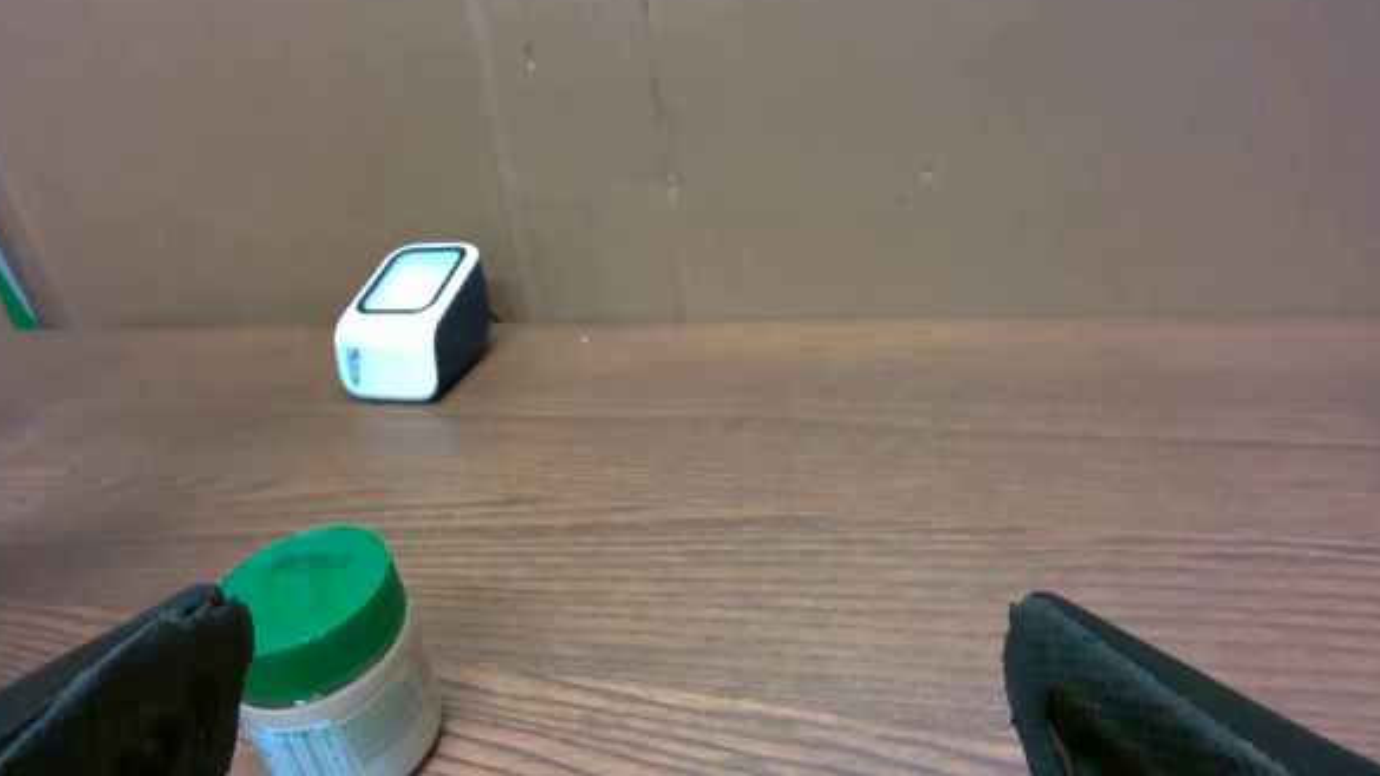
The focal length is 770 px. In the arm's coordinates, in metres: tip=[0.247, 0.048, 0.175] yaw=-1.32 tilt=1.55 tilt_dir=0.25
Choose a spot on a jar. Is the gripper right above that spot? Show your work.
Jar: pixel (343, 685)
Where the gripper would land: below the picture
Error right in the picture ≈ -0.119 m
Error up in the picture ≈ 0.112 m
Picture right, in the arm's axes = (cos(yaw), sin(yaw)) = (cos(-1.32), sin(-1.32)) = (0.248, -0.969)
Picture up, in the arm's axes = (-sin(yaw), cos(yaw)) = (0.969, 0.248)
Move = error right * picture right + error up * picture up = -0.119 * (0.248, -0.969) + 0.112 * (0.969, 0.248) = (0.079, 0.143) m
New position = tip + move = (0.247, 0.048) + (0.079, 0.143) = (0.326, 0.191) m
Distance to move = sqrt(0.079^2 + 0.143^2) = 0.163 m
Lined up (within 0.02 m)? 0.163 >= 0.02, so no
